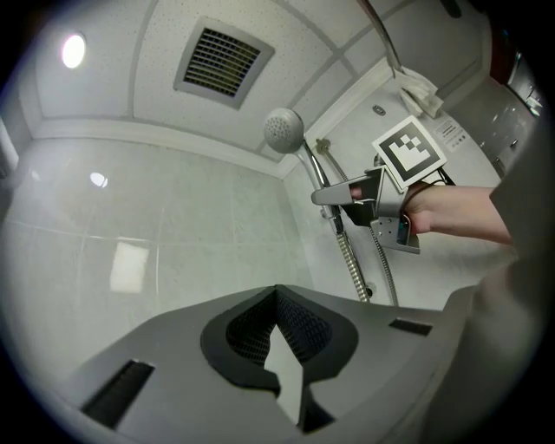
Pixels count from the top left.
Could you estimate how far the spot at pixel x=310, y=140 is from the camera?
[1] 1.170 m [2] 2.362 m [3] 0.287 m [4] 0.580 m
4
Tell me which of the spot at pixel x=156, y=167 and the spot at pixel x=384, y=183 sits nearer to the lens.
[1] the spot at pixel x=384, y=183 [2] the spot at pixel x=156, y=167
1
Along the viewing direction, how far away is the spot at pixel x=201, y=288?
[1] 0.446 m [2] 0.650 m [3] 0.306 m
3
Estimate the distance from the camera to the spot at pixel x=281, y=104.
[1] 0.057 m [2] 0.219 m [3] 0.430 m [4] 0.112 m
3
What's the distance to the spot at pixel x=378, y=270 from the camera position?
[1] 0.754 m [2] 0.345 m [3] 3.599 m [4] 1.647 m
2
